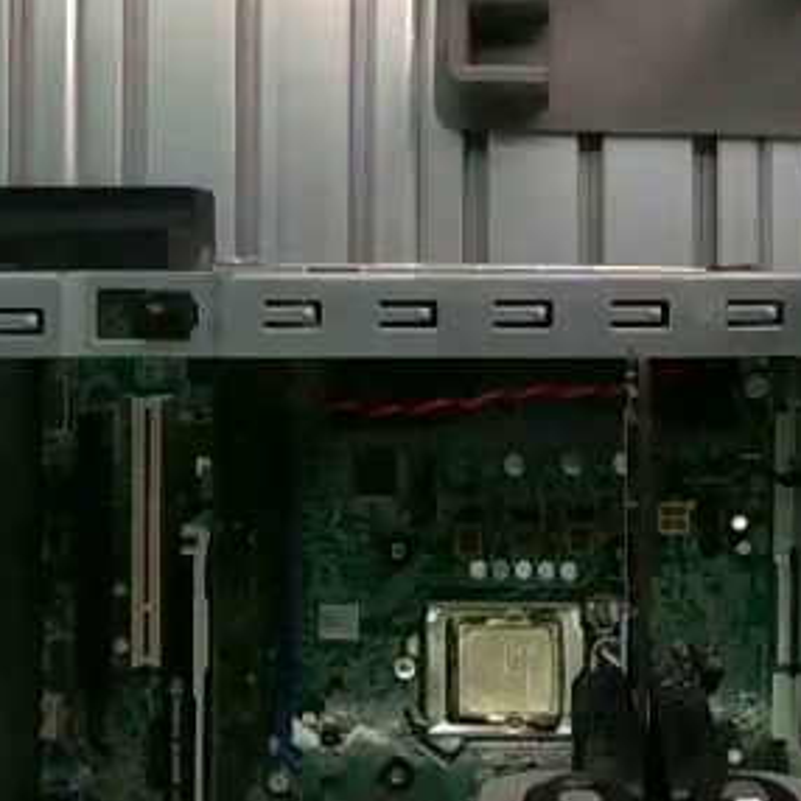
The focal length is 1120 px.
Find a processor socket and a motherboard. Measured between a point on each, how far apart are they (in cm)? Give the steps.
Processor socket: pixel (505, 662), depth ~ 36.3 cm
Motherboard: pixel (337, 583), depth ~ 36.8 cm
Gap in the image plane ~ 6.1 cm
Depth gap = 36.8 - 36.3 = 0.5 cm
Total distance = sqrt(gap in the image plane**2 + depth gap**2) = sqrt(6.1**2 + 0.5**2) = 6.1 cm
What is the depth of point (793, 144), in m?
0.383
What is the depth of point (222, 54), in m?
0.382
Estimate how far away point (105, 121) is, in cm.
38.1
